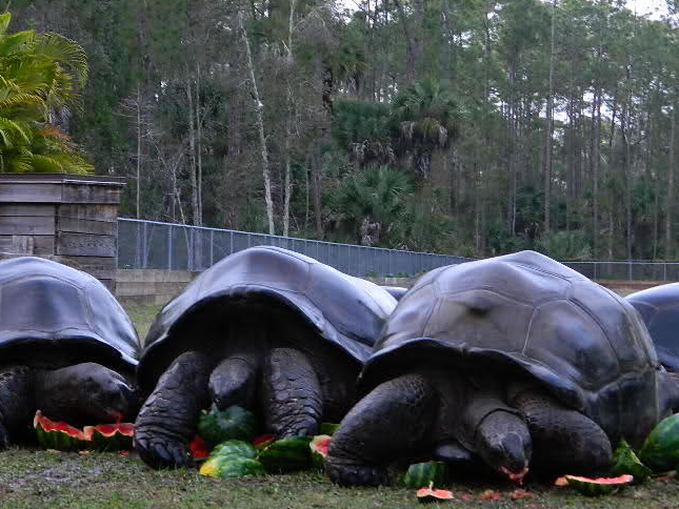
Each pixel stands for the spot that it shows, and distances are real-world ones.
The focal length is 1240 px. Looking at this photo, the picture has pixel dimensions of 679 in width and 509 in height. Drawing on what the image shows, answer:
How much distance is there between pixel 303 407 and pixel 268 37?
40040 millimetres

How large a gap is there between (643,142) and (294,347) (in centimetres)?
7257

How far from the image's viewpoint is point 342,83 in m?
49.4

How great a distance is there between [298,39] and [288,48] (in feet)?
2.38

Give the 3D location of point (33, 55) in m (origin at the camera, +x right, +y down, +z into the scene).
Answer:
(-5.20, -3.39, 20.96)

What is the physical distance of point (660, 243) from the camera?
66749mm

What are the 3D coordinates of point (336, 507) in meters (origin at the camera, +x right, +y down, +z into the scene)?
(-0.01, 0.84, 4.15)

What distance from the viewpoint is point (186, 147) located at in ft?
137

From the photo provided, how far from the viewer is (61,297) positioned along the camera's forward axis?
5.80 meters

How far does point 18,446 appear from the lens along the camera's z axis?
18.3 feet

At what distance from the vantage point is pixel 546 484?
4.64 m

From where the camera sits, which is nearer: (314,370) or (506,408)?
(506,408)

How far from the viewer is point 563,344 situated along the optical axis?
457 centimetres

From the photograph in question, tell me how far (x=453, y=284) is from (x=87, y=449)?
6.07 ft

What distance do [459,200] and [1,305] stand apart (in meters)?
61.1

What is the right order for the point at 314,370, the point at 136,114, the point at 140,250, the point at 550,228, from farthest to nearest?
the point at 550,228 > the point at 136,114 > the point at 140,250 > the point at 314,370

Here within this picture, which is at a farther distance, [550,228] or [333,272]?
[550,228]

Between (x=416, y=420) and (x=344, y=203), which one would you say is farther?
(x=344, y=203)

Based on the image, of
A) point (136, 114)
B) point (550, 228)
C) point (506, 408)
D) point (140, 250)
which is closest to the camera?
point (506, 408)

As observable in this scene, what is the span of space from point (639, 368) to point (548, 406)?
589mm

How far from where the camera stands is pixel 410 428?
4.55 m

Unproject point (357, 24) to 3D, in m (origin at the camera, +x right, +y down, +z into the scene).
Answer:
(0.87, -11.18, 60.61)

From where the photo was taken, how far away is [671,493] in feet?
14.7
